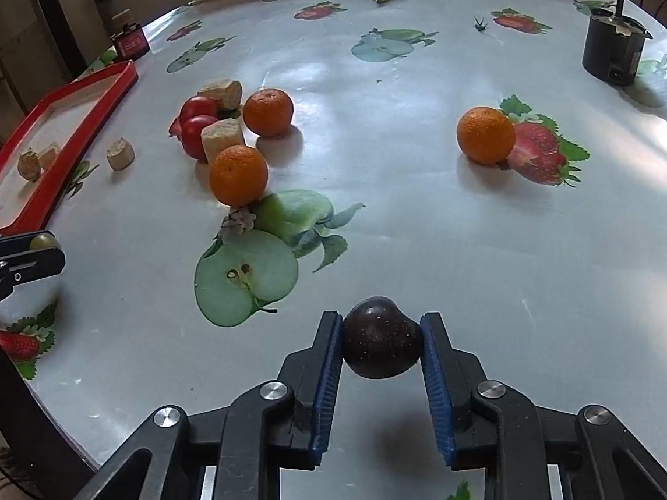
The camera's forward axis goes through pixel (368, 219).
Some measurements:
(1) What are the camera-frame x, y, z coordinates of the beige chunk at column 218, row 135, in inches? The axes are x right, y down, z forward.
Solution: (-3.9, -2.3, 8.0)
